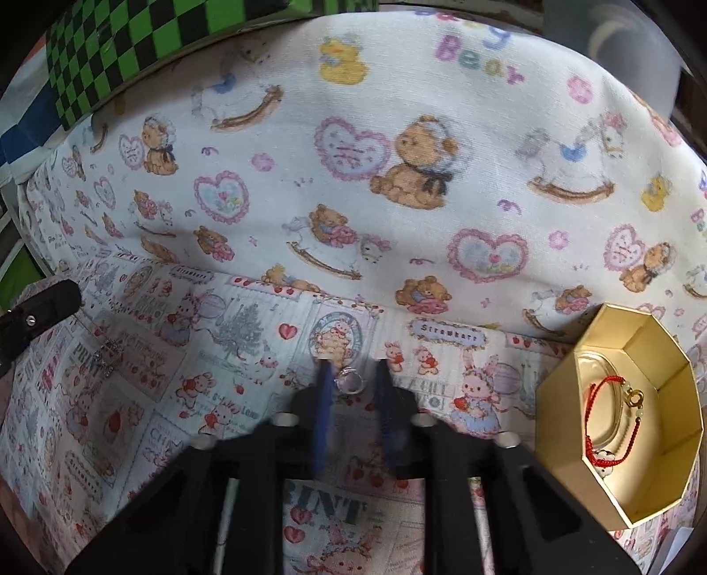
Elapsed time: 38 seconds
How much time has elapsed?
38 seconds have elapsed.
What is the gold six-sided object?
It is an open box or tray with jewelry inside.
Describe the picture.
A dark two-fingered gripper reaches over cloth printed with cute cartoon animals, with a small shiny ring-like item near its fingertips and an open container of jewelry to the right.
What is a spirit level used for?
It is used to check whether a surface is perfectly horizontal or vertical.
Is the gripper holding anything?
It doesn't appear to be gripping anything, though a small shiny ring-like item lies just beyond the gap between its open fingers.
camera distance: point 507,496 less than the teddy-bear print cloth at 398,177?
Yep
